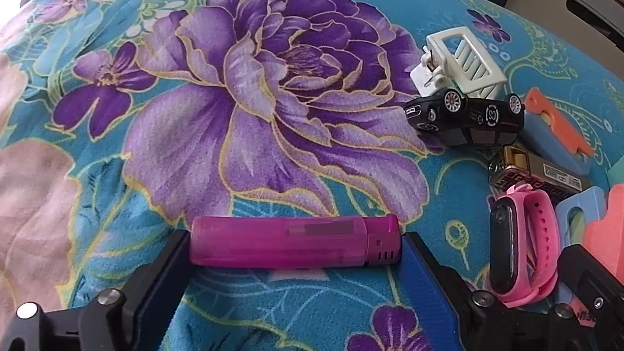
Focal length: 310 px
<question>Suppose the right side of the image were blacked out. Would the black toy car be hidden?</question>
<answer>yes</answer>
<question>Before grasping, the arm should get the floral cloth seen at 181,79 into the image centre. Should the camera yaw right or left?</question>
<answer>left</answer>
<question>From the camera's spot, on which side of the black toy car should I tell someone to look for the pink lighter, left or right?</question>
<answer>left</answer>
